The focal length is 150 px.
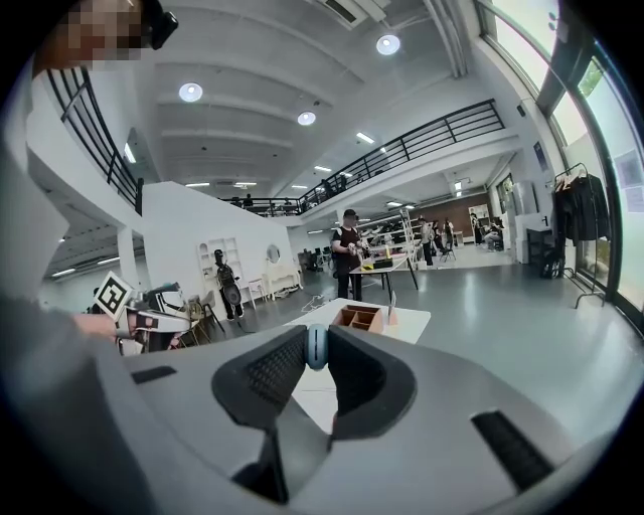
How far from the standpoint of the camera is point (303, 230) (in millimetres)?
6642

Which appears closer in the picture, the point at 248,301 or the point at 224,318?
the point at 224,318

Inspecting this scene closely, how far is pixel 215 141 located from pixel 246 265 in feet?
14.287

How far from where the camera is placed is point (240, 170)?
5.560 meters

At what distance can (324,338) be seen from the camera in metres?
0.098

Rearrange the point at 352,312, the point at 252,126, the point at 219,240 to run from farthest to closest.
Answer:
the point at 252,126 > the point at 219,240 > the point at 352,312

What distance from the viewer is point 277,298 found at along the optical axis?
13.462 feet

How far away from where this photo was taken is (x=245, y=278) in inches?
148.94

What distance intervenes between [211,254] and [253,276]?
1205 mm

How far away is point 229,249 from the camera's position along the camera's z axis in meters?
3.625

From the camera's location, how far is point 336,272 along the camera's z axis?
2.264 meters

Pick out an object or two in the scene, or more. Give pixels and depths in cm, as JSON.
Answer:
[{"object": "box", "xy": [359, 318], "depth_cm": 66.2}]

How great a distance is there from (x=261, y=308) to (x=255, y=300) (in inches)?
32.76

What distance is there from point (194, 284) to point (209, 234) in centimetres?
126.0

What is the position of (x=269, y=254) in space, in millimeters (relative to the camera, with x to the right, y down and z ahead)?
(-1492, 33, 4343)

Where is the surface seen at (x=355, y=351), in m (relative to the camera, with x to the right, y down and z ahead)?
(0.019, 0.052, 0.071)

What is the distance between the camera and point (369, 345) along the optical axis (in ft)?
0.223

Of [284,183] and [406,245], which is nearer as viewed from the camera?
[406,245]
